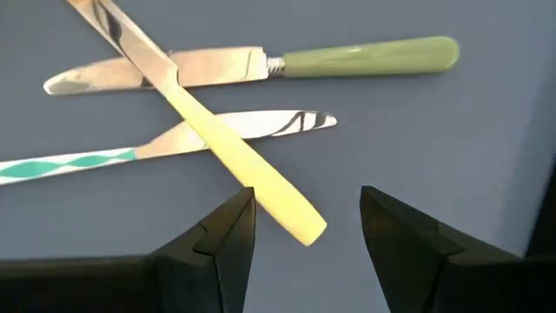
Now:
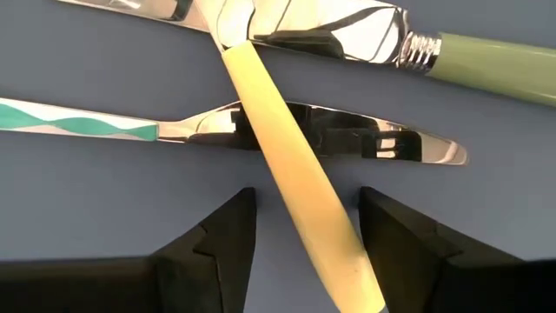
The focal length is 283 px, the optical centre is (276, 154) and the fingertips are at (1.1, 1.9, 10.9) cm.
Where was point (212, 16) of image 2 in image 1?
[155, 79]
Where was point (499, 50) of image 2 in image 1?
[323, 53]
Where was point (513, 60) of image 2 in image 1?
[331, 56]
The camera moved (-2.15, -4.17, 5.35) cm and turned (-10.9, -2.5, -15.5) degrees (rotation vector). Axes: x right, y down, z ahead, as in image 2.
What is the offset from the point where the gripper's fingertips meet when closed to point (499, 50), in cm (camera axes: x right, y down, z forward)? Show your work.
Same point in image 1: (323, 53)
Lens distortion: small
Corrected for the turn = (323, 53) rotated by (10.9, 2.5, 15.5) degrees = (376, 7)
Disparity in x = 376 - 499 = -123 px
Pixels from centre = 376 - 276 = 100 px
Depth = (focal length × move right - pixels from centre × move ahead) / disparity = (283 × (-2.15) - 100 × 5.35) / (-123) = (-608.45 - 535) / (-123) = -1143.45 / (-123) = 9.3 cm
Right of the camera = (x - centre x) × depth / focal length = (499 - 276) × 9.3 / 283 = 7.3 cm
Down from the camera = (y - centre y) × depth / focal length = (50 - 154) × 9.3 / 283 = -3.4 cm
From the fingertips = (right, down, depth) - fingertips = (7.3, -3.4, 9.3) - (1.1, 1.9, 10.9) = (6.2, -5.3, -1.6) cm
Would the fingertips close on that exact spot? no
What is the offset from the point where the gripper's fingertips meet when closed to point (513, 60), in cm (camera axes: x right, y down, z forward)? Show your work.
Same point in image 1: (331, 56)
Lens distortion: small
Corrected for the turn = (331, 56) rotated by (10.9, 2.5, 15.5) degrees = (383, 12)
Disparity in x = 383 - 513 = -130 px
Pixels from centre = 383 - 276 = 107 px
Depth = (focal length × move right - pixels from centre × move ahead) / disparity = (283 × (-2.15) - 107 × 5.35) / (-130) = (-608.45 - 572.45) / (-130) = -1180.9 / (-130) = 9.1 cm
Right of the camera = (x - centre x) × depth / focal length = (513 - 276) × 9.1 / 283 = 7.6 cm
Down from the camera = (y - centre y) × depth / focal length = (60 - 154) × 9.1 / 283 = -3.0 cm
From the fingertips = (right, down, depth) - fingertips = (7.6, -3.0, 9.1) - (1.1, 1.9, 10.9) = (6.5, -4.9, -1.8) cm
Would the fingertips close on that exact spot? no
